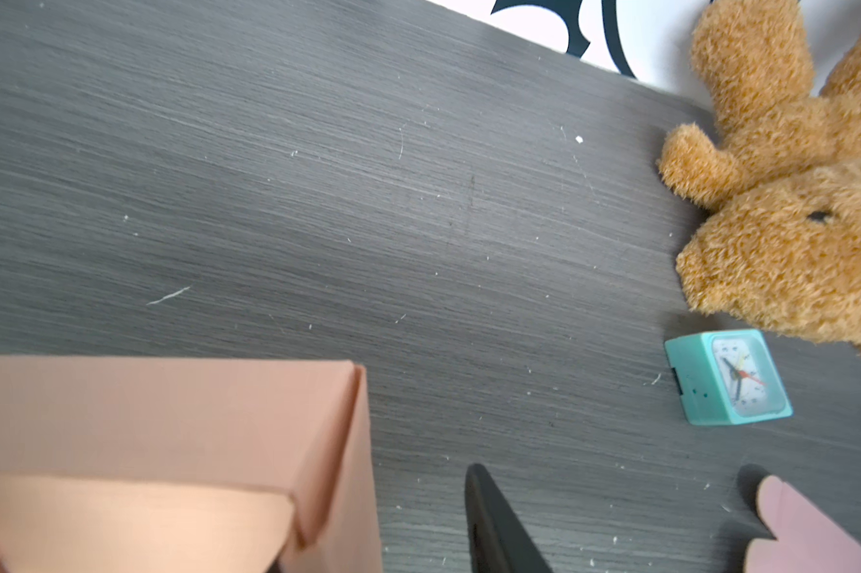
[request] Compared with the jaws, is the teddy bear on the left or the right?
[reply] Going by the photo, right.
[request] Does the teal clock lie left or right of the jaws?
[reply] Confirmed: right.
[request] how far is the teddy bear off the gripper line vertically in the hand cam
Give it in mm.
[reply] Around 3 mm up, I think.
